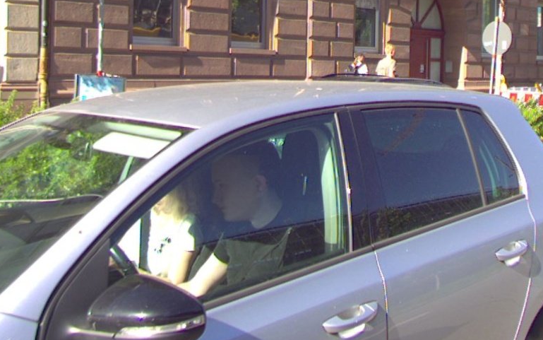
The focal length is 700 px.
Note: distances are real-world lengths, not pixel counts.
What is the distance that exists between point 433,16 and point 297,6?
595 cm

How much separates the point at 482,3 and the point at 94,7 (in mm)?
11911

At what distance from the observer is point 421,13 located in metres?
19.1

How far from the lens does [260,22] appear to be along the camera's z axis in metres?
14.9

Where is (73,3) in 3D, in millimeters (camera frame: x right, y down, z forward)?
(-3429, -2746, 11856)

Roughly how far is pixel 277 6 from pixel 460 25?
7018 mm

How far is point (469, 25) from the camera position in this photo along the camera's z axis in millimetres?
19370

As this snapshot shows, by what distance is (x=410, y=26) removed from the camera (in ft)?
57.8

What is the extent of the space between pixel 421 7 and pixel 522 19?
4.08m

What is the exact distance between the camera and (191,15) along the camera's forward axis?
13.5 metres

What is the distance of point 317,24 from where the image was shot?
612 inches

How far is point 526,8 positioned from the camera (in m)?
21.1

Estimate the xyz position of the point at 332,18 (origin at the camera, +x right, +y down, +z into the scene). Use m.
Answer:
(1.42, -3.36, 15.88)

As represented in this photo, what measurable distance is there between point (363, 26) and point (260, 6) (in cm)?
399

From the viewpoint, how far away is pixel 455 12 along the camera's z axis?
64.0 ft

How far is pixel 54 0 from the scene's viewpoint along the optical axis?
11661mm

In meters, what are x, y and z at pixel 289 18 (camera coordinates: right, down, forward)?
(0.38, -3.17, 15.08)
